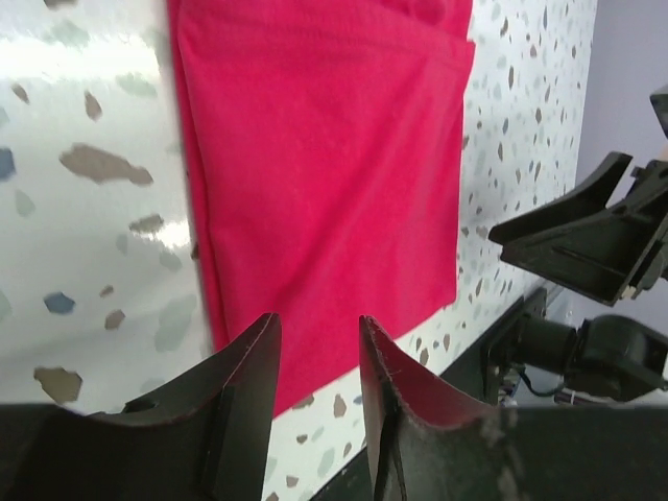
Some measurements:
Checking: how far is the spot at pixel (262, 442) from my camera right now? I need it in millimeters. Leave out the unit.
110
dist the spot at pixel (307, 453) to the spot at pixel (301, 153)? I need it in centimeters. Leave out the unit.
19.1
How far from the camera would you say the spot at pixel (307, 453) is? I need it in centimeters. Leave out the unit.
26.5
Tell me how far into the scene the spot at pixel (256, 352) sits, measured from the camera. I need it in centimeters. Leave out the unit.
10.3
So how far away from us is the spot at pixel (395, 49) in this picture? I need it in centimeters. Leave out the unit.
23.3
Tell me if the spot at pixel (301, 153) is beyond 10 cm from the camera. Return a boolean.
true
